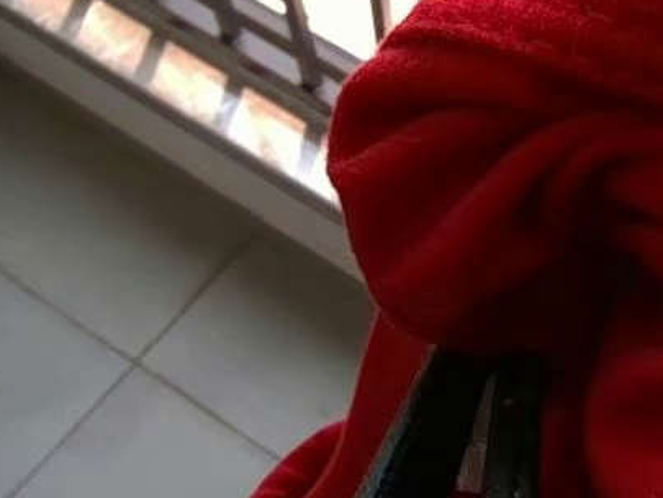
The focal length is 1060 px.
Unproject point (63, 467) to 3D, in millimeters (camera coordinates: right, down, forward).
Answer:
(-357, 305, 1581)

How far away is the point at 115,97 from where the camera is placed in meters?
1.615

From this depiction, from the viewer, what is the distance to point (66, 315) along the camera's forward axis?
1.694 m

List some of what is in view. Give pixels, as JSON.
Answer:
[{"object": "bunched red cloth", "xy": [604, 176]}]

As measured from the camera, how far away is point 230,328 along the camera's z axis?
161.3 centimetres

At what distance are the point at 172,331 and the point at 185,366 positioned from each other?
2.37 inches

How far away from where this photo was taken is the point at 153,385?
1604 mm

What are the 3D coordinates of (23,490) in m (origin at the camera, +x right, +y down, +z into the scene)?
(-0.405, 0.332, 1.571)

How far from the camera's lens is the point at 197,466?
60.22 inches

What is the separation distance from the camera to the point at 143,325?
5.422 ft

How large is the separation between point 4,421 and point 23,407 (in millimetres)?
31

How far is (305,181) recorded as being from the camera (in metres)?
1.380

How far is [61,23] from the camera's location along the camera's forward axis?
159.4 centimetres

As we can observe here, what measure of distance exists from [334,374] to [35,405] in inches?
16.91
